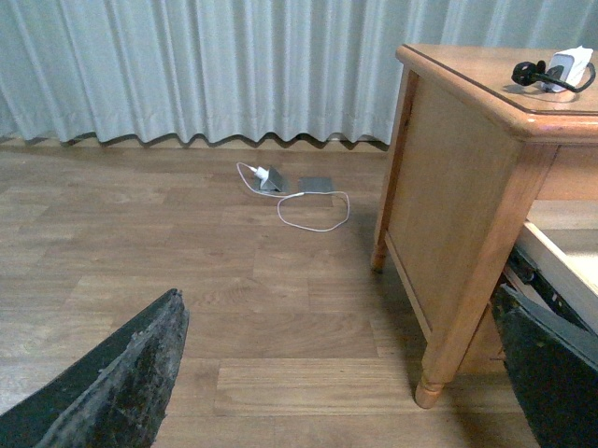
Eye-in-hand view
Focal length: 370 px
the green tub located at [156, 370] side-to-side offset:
no green tub visible
